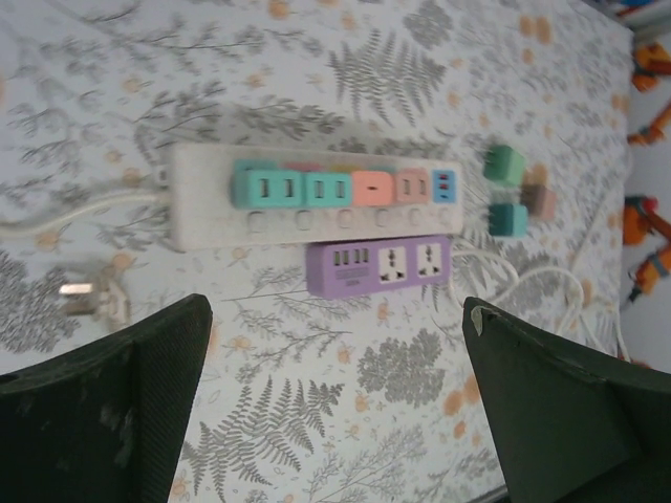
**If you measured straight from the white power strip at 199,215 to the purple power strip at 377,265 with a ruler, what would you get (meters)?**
~0.171 m.

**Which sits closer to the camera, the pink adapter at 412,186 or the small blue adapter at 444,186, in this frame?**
The pink adapter.

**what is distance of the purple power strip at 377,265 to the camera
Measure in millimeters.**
~389 mm.

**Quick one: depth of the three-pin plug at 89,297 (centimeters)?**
~28.5 cm.

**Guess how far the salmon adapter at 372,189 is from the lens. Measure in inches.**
~13.0 in.

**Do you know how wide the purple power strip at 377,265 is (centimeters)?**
~4.9 cm.

